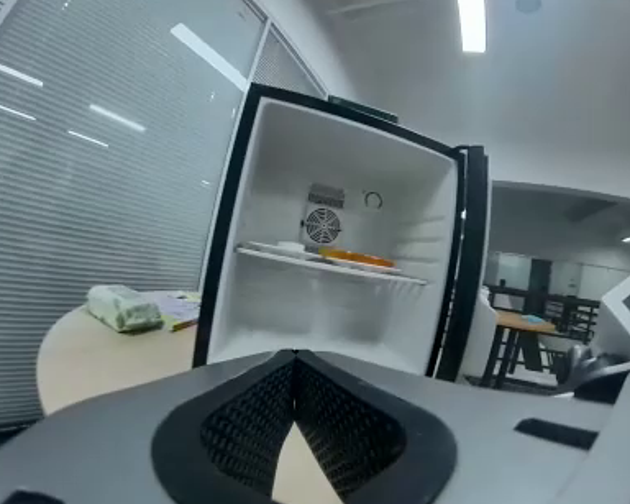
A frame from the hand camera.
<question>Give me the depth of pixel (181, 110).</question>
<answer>90.9 cm</answer>
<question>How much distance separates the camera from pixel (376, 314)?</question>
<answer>61.3 cm</answer>
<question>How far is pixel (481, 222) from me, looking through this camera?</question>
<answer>40.0 cm</answer>
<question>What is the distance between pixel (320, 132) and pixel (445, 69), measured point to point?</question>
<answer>306.9 cm</answer>
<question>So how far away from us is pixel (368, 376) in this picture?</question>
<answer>8.7 cm</answer>
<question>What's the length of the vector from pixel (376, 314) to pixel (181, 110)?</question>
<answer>112.0 cm</answer>
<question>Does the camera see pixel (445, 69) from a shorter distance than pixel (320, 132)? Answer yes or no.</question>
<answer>no</answer>
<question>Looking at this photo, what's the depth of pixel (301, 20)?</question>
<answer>150.5 cm</answer>
